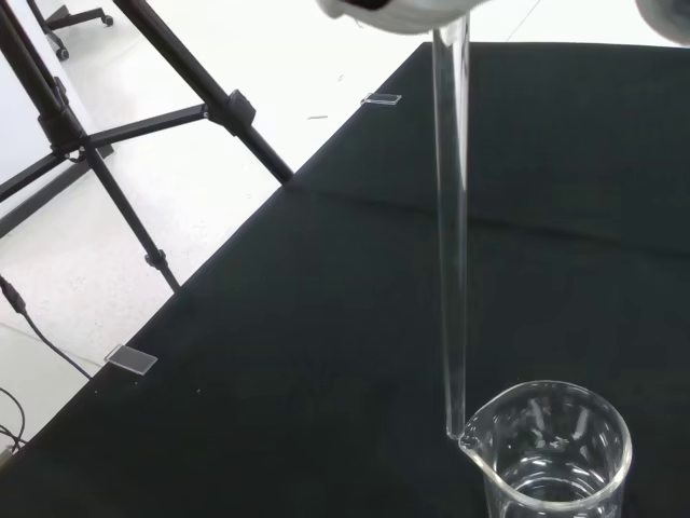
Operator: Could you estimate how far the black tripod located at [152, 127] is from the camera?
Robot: 0.654 m
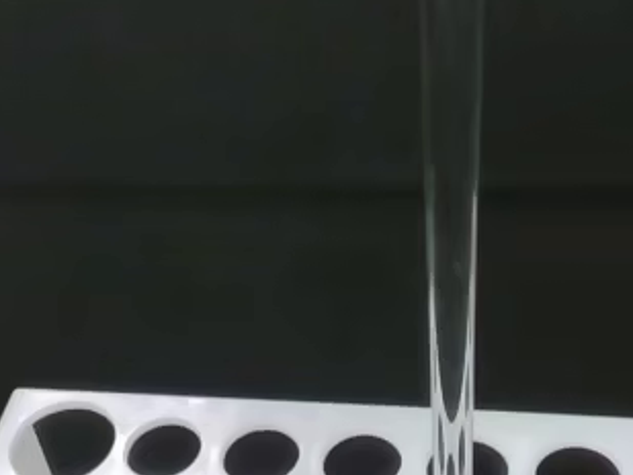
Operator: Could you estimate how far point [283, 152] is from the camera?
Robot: 0.607 m
